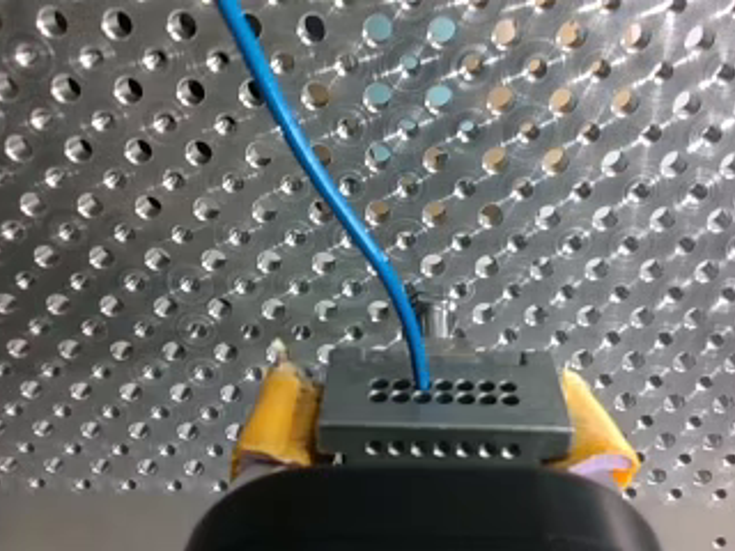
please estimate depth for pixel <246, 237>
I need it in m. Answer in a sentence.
Pixel <246, 237> sits 0.257 m from the camera.

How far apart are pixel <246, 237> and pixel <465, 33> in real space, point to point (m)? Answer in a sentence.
Measured point to point, pixel <246, 237> and pixel <465, 33> are 0.105 m apart.

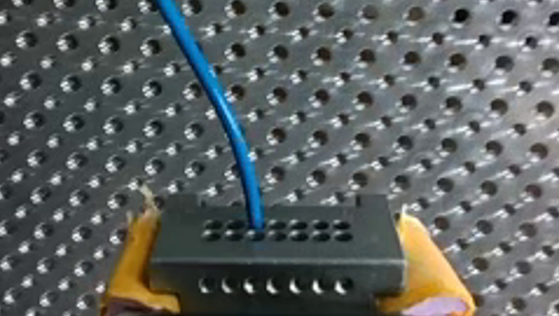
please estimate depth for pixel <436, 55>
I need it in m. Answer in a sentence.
Pixel <436, 55> sits 0.316 m from the camera.

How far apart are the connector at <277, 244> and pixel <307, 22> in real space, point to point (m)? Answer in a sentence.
Measured point to point, the connector at <277, 244> and pixel <307, 22> are 0.215 m apart.

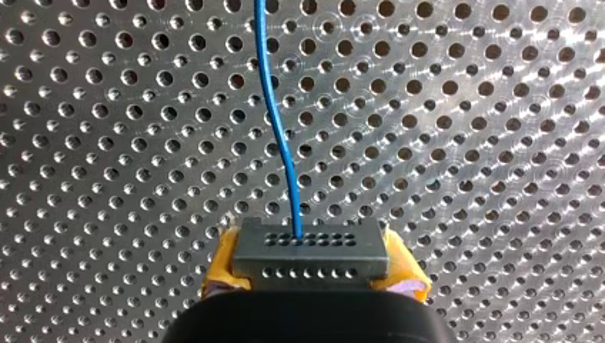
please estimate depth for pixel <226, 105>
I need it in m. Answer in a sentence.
Pixel <226, 105> sits 0.249 m from the camera.

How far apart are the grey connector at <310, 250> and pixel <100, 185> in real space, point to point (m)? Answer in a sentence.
Measured point to point, the grey connector at <310, 250> and pixel <100, 185> are 0.209 m apart.

